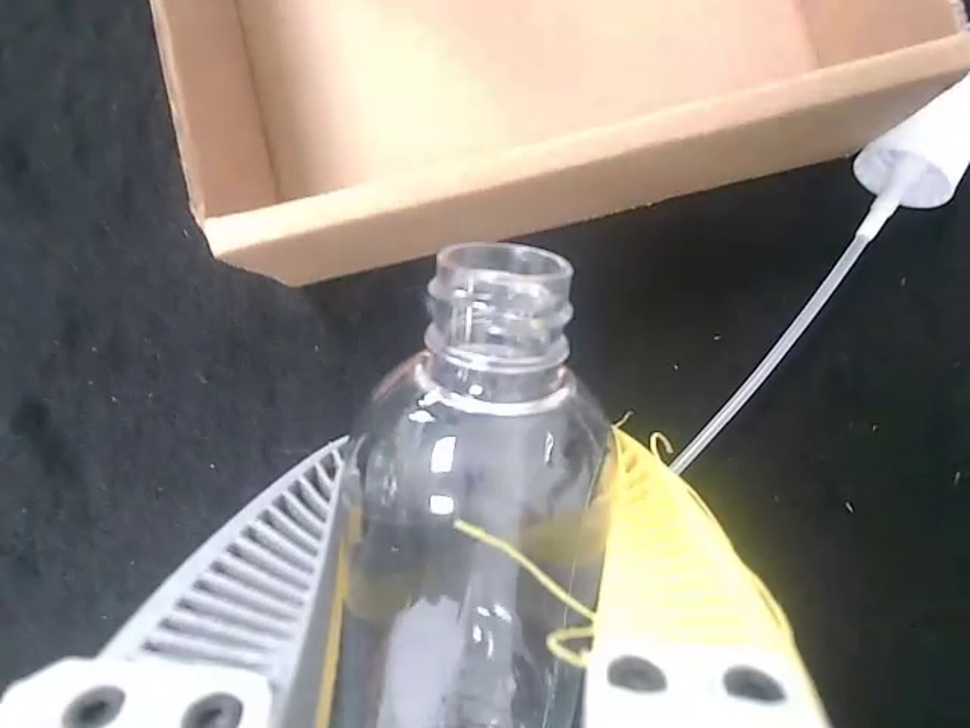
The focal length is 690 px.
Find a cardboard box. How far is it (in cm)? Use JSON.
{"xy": [358, 135], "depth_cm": 20.2}
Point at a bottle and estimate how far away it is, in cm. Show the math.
Pixel: (482, 433)
Edge pixels: (341, 482), (597, 493)
Size in pixels = √((597 - 341)² + (493 - 482)²) = 256 px
Physical size ≈ 4.0 cm
Distance from the camera = focal length × physical size / size in pixels = 690 × 4.0 / 256 = 10.8 cm
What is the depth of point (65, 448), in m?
0.20
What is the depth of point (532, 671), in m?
0.10
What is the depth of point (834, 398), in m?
0.18
